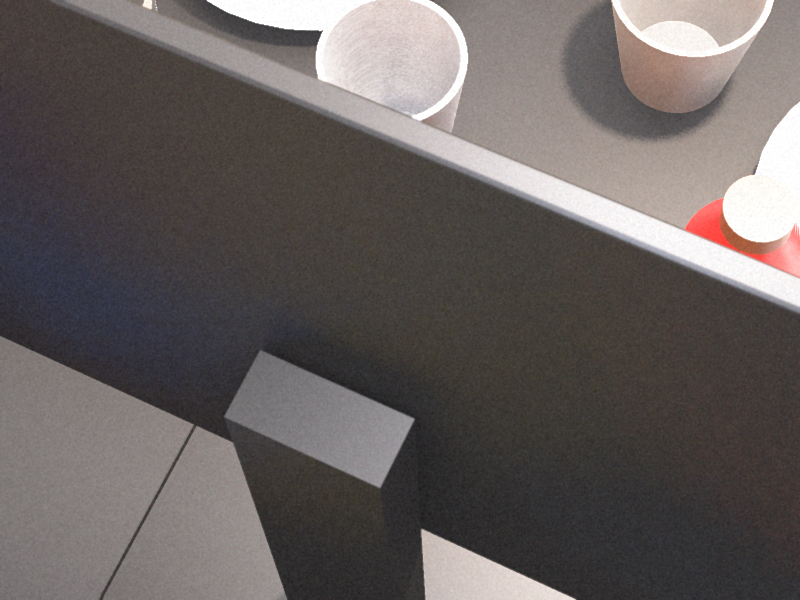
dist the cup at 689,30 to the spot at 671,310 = 22 inches
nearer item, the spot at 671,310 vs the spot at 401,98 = the spot at 671,310
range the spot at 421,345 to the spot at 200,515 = 14 inches
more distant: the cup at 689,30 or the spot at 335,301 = the cup at 689,30
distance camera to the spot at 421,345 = 21 inches
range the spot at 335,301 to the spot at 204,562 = 14 inches
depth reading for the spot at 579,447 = 22 inches
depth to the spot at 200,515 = 34 inches
